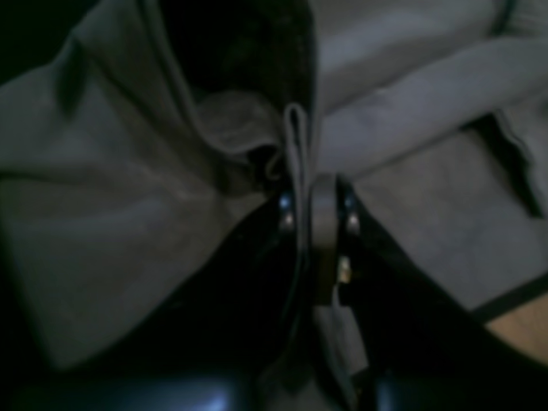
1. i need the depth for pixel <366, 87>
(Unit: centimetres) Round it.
15
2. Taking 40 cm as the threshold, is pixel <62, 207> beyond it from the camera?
No
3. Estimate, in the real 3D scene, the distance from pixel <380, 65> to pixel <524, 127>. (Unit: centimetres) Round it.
8
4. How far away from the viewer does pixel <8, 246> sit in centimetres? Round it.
16
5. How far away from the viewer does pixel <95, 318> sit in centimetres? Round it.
16
